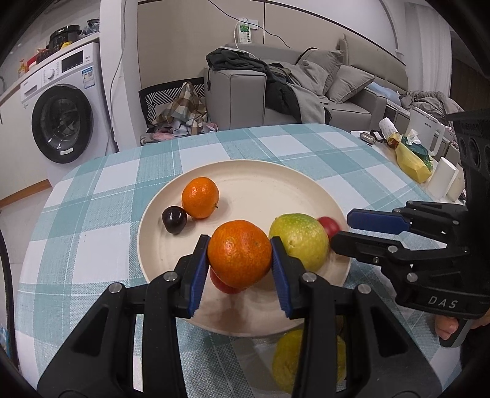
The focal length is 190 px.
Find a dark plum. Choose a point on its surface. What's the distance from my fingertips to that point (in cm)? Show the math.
Where the fingertips would meet: pixel (239, 240), depth ≈ 13.1 cm
Dark plum: pixel (174, 219), depth ≈ 16.7 cm
Forward = object depth - fingertip depth = 16.7 - 13.1 = 3.6 cm
Right of the fingertips ≈ -6.1 cm
Down from the fingertips ≈ -0.9 cm
Distance = √(forward² + right² + down²) = √(3.6² + (-6.1)² + (-0.9)²) = 7.1 cm
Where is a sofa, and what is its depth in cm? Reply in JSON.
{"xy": [345, 113], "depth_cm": 103.9}
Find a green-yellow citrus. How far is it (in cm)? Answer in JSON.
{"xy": [299, 240], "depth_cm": 12.2}
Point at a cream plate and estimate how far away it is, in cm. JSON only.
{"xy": [276, 184], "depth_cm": 23.2}
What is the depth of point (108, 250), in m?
0.159
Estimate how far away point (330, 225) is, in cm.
14.1
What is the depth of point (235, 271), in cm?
9.3
